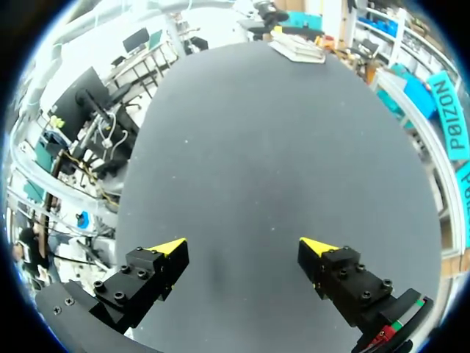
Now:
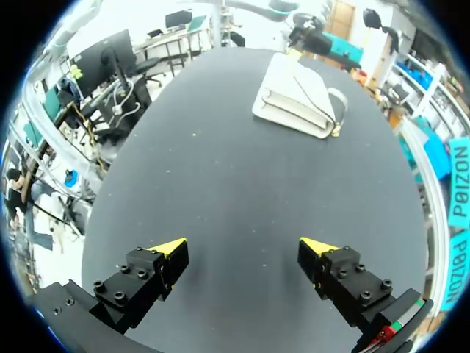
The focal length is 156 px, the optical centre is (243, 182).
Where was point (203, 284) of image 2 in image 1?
[226, 261]
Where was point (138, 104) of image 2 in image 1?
[125, 132]
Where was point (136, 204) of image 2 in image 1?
[153, 212]
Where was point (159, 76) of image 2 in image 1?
[136, 99]
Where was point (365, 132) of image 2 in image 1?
[338, 93]
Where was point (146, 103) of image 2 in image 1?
[132, 128]
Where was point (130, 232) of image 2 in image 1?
[154, 238]
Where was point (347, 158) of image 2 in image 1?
[325, 120]
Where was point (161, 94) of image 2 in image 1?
[146, 114]
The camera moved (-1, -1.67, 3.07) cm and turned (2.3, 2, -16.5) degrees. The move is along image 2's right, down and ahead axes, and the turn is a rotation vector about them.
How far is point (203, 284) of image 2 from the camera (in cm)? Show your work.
Same point in image 1: (226, 261)
Lens distortion: too large to triangulate
Depth ≈ 14.0 cm
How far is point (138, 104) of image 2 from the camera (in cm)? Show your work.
Same point in image 1: (125, 132)
Lens distortion: too large to triangulate
Depth ≈ 89.7 cm
